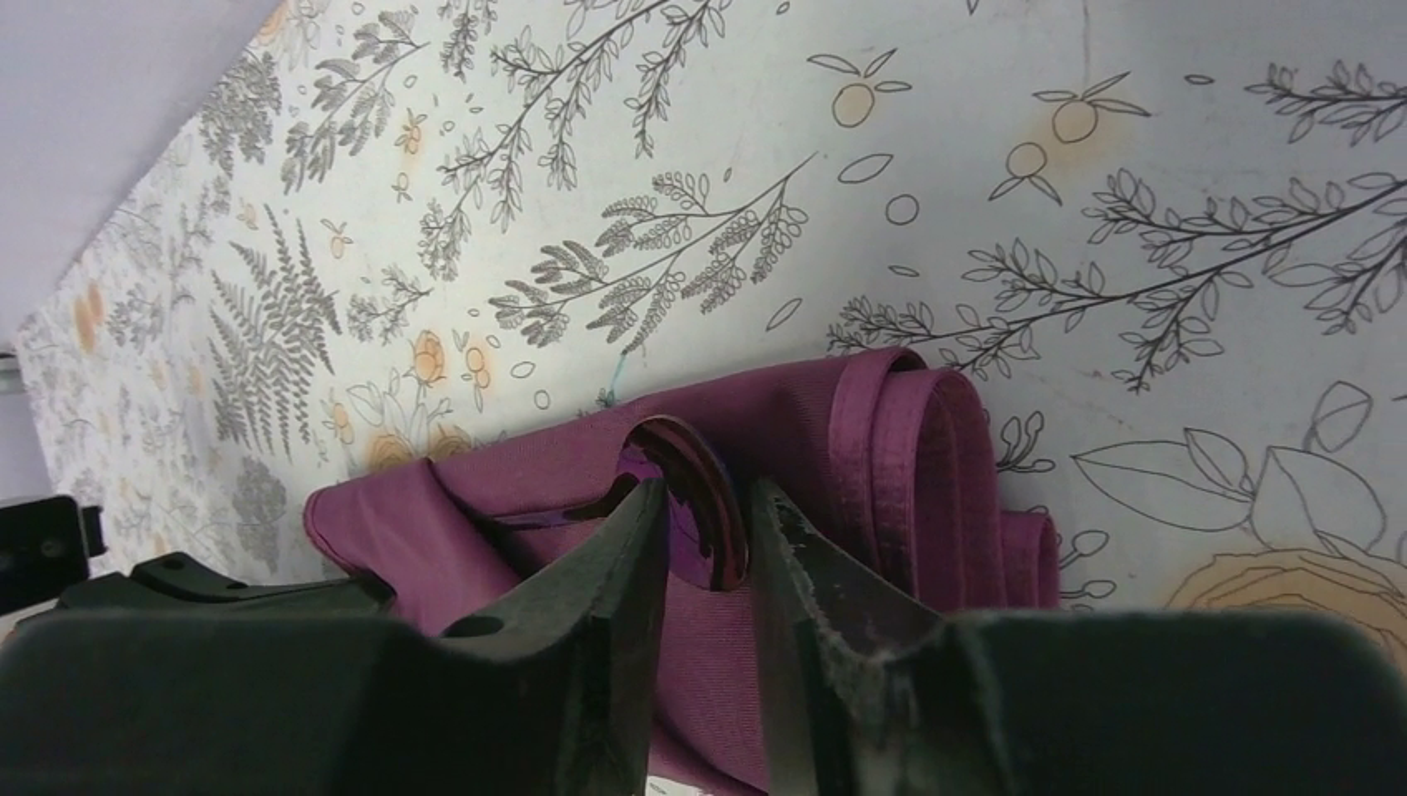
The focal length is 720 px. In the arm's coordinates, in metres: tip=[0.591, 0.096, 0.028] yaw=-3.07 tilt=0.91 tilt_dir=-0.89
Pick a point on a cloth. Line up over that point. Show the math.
Cloth: at (856, 427)
Where the gripper would land: (706, 494)
Gap right in the picture ≈ 0.037 m
Gap up in the picture ≈ 0.019 m
Picture right, in the arm's axes = (cos(yaw), sin(yaw)) = (cos(-3.07), sin(-3.07)) = (-0.997, -0.072)
Picture up, in the arm's axes = (-sin(yaw), cos(yaw)) = (0.072, -0.997)
Move = gap right * picture right + gap up * picture up = 0.037 * (-0.997, -0.072) + 0.019 * (0.072, -0.997) = (-0.036, -0.022) m
Target = tip + move = (0.591, 0.096) + (-0.036, -0.022) = (0.555, 0.074) m
Distance to move = sqrt((-0.036)^2 + (-0.022)^2) = 0.042 m
Lined up already (within 0.02 m)? 0.042 >= 0.02, so no
